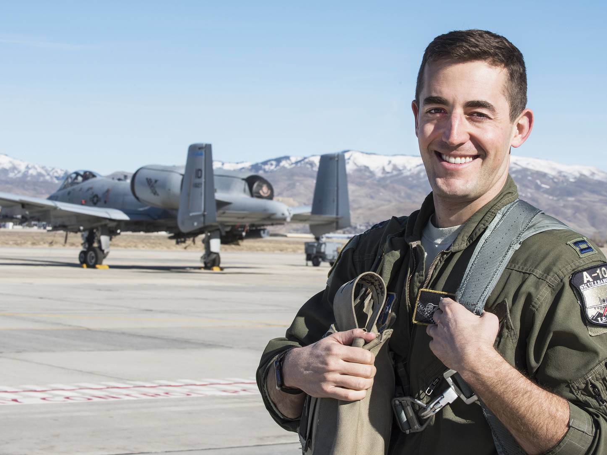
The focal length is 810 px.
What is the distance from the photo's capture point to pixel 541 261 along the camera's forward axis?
2.15m

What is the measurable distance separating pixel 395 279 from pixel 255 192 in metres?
29.7

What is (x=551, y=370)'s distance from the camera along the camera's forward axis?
2082mm

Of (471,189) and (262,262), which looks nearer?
(471,189)

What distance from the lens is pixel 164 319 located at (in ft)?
49.7

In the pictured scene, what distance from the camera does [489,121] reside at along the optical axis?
2.39m

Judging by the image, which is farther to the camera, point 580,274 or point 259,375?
point 259,375

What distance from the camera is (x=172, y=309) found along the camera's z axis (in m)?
16.9

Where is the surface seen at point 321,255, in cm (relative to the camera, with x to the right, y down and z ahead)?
(99, 149, 4371)

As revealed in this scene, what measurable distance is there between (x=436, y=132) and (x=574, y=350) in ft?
2.51

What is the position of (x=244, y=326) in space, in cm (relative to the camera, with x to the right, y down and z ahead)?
(-104, 174, 1425)

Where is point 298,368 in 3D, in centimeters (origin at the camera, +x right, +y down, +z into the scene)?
(-1, 40, 231)

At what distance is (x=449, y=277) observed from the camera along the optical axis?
2310 mm

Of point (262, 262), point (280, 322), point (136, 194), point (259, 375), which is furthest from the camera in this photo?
point (262, 262)

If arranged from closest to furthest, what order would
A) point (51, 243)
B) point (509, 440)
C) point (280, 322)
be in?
point (509, 440) < point (280, 322) < point (51, 243)

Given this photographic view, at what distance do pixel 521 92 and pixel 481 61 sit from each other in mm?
195

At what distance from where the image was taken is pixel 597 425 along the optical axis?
6.67 feet

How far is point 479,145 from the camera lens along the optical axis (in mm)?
2398

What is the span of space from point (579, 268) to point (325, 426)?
32.0 inches

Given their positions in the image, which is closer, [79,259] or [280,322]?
[280,322]

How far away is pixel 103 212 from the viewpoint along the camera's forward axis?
108ft

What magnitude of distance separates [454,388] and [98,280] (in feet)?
78.6

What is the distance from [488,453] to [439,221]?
2.36 ft
